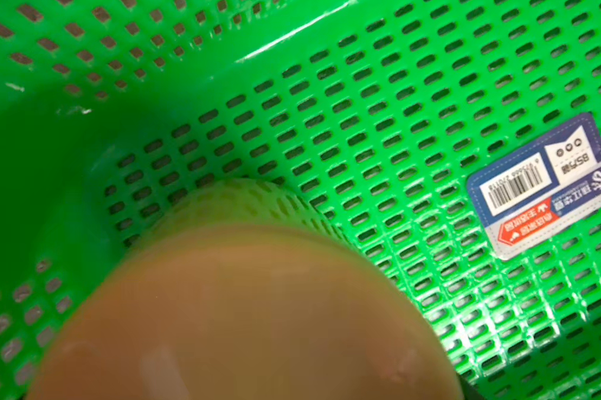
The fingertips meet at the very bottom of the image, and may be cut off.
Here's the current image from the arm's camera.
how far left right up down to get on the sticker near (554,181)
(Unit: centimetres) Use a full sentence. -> The lateral and vertical move bringing the gripper in line with the sticker near (554,181) is 12.0 centimeters to the right and 1.0 centimeters up.
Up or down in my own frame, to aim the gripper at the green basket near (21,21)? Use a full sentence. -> For pointing at the green basket near (21,21), the required vertical shift in the tool frame is up.
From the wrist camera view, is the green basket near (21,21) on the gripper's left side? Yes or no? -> yes
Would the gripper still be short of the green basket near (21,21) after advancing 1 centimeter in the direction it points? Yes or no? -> yes
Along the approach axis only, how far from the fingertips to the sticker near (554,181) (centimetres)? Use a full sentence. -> The approach-axis offset between the TCP and the sticker near (554,181) is 7.4 centimeters.
